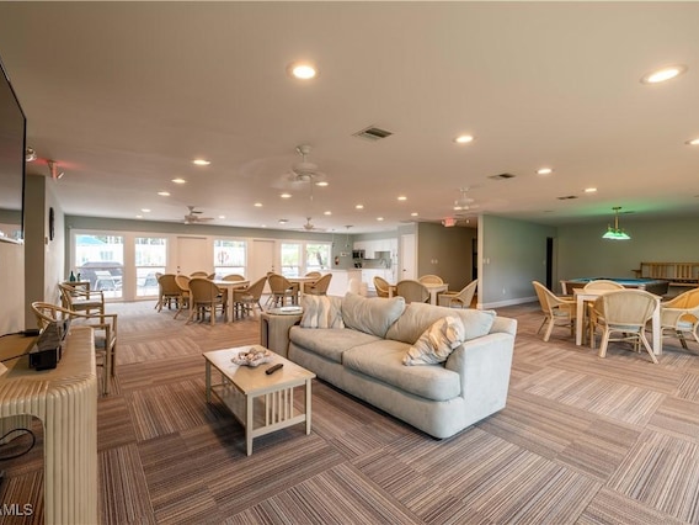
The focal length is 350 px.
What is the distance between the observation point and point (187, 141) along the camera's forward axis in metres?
3.20

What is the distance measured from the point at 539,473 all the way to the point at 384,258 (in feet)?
37.1

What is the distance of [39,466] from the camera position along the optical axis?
200 cm

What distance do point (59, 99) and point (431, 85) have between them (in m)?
2.52

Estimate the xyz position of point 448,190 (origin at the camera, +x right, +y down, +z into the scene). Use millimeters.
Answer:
(1559, -1139, 5510)

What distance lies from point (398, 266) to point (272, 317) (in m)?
8.06

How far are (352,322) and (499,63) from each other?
105 inches

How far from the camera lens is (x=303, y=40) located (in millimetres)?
1710

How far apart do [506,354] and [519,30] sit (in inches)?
85.6

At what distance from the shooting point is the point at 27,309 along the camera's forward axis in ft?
15.3

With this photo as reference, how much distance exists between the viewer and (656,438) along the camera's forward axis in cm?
247

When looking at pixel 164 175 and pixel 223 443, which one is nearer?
pixel 223 443

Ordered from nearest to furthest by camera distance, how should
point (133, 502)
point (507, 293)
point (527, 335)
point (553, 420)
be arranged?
1. point (133, 502)
2. point (553, 420)
3. point (527, 335)
4. point (507, 293)

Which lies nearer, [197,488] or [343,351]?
[197,488]

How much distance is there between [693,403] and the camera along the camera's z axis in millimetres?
3041

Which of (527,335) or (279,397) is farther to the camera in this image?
(527,335)

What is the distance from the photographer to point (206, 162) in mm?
3913

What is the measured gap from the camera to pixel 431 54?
184 cm

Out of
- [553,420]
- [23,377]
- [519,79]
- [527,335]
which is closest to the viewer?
[23,377]

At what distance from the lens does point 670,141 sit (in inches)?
126

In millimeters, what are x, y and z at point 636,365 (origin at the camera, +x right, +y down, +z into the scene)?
(3353, 1202, 4121)

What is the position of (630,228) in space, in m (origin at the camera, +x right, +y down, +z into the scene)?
(7.93, -0.95, 9.96)

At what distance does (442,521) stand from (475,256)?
11540 millimetres
